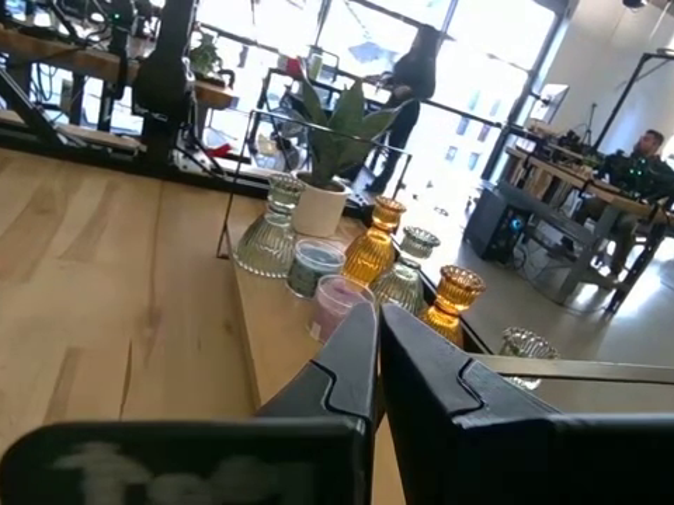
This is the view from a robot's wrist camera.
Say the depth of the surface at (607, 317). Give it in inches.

122.4 inches.

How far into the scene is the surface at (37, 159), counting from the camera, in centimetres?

64.4 centimetres.

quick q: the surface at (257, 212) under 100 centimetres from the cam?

Yes.

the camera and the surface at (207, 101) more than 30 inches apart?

Yes.

